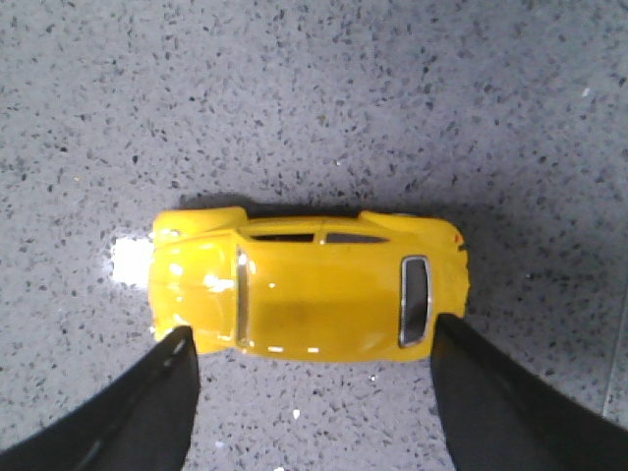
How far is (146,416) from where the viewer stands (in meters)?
0.083

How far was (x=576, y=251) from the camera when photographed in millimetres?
165

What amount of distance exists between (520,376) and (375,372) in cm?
9.3

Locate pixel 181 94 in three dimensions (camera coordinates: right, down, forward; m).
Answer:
(-0.046, -0.048, 0.166)

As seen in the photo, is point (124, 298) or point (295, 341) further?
point (124, 298)

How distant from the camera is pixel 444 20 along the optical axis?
0.158 metres

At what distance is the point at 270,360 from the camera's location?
176mm

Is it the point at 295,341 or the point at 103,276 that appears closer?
the point at 295,341

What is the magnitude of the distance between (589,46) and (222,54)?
4.72 inches

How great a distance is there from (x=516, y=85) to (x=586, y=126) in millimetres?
26

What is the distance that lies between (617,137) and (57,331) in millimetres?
206

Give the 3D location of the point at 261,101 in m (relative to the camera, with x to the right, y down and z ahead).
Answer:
(-0.018, -0.046, 0.165)

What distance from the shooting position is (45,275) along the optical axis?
177mm

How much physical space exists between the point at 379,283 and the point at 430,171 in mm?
50

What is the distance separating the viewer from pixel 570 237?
6.46 inches

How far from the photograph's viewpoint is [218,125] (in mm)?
167

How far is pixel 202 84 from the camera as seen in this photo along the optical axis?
165mm

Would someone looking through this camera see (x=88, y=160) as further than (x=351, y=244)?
Yes

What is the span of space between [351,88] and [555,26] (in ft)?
0.223

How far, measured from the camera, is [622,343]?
0.167m

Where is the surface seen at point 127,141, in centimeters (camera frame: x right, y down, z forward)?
(-6.5, -3.3, 16.9)
